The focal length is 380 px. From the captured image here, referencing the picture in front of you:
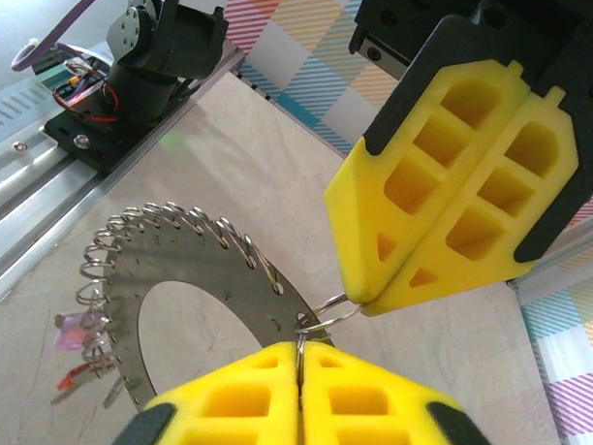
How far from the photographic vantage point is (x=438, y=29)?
0.09 metres

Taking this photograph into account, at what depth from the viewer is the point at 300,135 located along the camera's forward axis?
622 millimetres

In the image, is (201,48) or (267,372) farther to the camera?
(201,48)

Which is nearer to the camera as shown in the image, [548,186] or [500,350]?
[548,186]

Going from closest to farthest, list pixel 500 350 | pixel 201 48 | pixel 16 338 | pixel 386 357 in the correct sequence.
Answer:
pixel 16 338
pixel 201 48
pixel 386 357
pixel 500 350

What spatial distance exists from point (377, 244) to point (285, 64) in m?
0.65

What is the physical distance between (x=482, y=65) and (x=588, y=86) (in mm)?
24

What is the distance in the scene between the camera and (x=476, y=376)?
531mm

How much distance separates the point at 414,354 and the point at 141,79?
0.44 meters

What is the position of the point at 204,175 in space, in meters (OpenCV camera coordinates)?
(-0.106, -0.054, 0.439)

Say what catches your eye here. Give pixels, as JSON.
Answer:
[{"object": "small wire ring", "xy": [329, 312]}]

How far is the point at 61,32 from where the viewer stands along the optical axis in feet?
0.95

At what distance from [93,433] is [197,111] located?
0.38 meters

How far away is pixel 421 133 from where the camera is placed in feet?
0.29

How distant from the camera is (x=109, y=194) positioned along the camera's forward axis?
1.153ft

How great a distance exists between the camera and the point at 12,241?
0.28 meters

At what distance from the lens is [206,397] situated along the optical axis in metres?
0.07

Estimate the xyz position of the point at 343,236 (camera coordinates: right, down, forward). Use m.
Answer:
(0.012, 0.003, 0.097)
